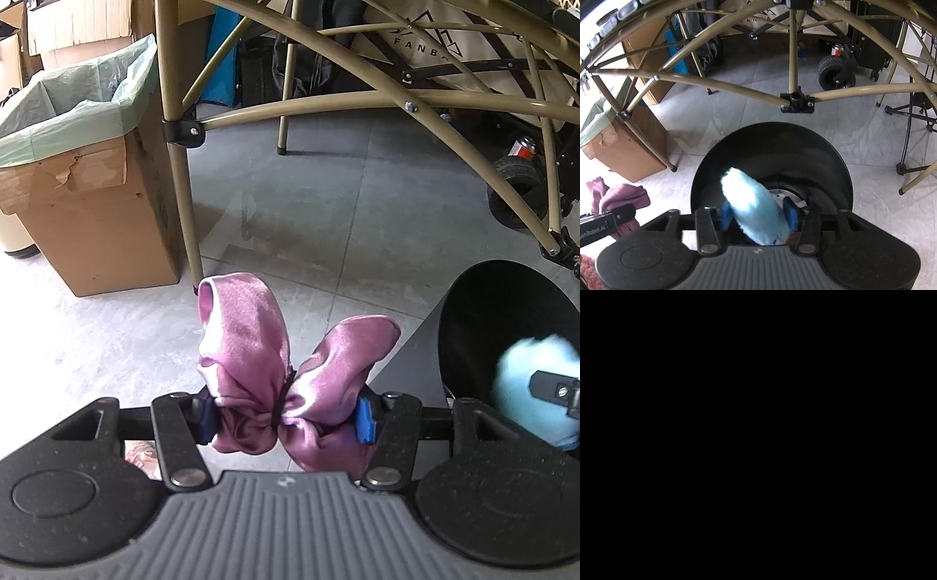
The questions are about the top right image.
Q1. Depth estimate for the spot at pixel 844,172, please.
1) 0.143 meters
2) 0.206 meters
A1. 2) 0.206 meters

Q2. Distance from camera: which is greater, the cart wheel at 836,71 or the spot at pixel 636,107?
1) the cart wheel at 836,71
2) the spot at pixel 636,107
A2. 1) the cart wheel at 836,71

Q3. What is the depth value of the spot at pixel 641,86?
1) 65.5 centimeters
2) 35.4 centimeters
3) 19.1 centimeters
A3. 1) 65.5 centimeters

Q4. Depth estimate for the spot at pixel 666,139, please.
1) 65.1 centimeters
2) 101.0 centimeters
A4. 1) 65.1 centimeters

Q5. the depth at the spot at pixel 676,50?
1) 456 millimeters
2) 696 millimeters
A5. 2) 696 millimeters

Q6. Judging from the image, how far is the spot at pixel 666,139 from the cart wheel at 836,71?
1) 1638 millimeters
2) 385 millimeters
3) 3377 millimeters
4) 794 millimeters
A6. 4) 794 millimeters

